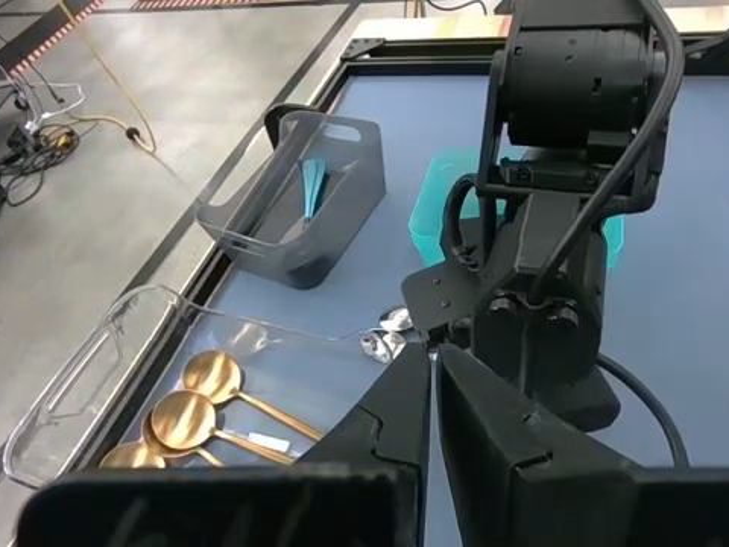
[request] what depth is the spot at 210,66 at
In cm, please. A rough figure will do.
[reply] 292 centimeters
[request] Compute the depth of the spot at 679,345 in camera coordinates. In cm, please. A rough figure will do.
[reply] 39 centimeters
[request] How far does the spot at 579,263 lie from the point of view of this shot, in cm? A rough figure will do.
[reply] 20 centimeters
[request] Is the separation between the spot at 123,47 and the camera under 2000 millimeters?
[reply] No
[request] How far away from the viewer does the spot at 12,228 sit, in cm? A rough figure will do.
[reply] 229 centimeters
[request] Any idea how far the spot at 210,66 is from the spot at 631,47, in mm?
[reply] 3110 millimeters
